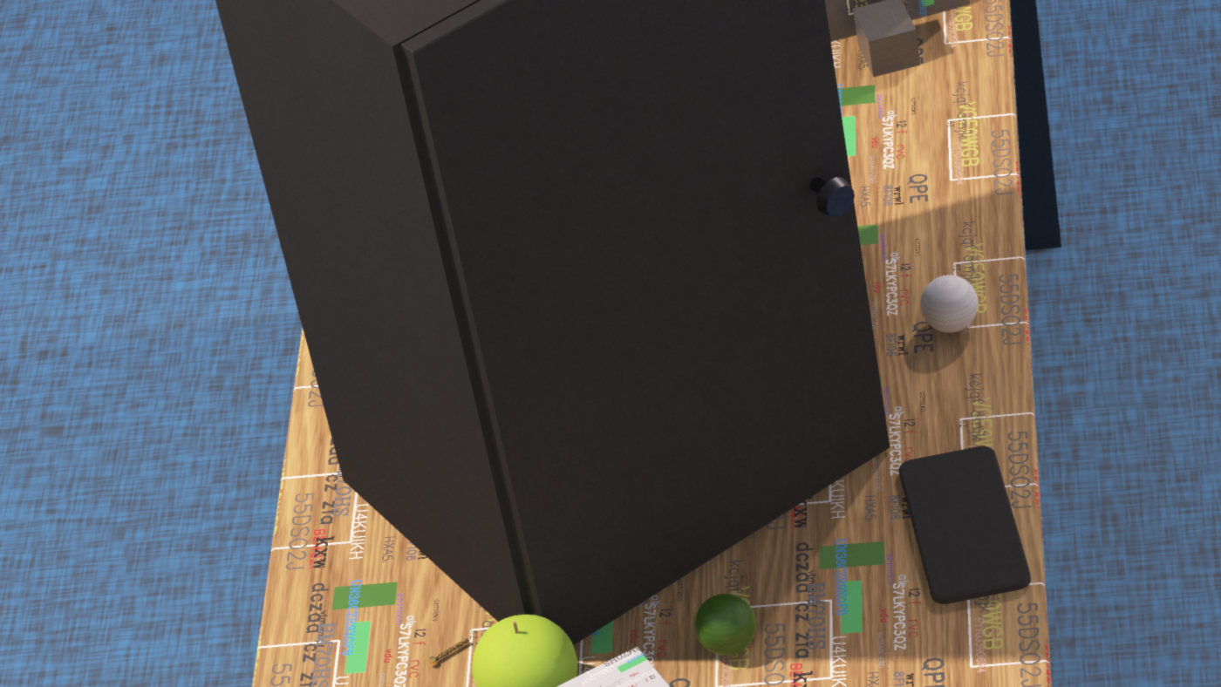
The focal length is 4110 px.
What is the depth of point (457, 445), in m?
2.803
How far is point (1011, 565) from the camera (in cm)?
287.0
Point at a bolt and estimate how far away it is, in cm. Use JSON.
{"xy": [446, 652], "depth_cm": 289.4}
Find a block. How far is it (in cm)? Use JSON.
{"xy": [886, 37], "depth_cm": 330.0}
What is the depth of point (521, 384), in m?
2.727
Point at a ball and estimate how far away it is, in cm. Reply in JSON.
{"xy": [949, 303], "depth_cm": 304.6}
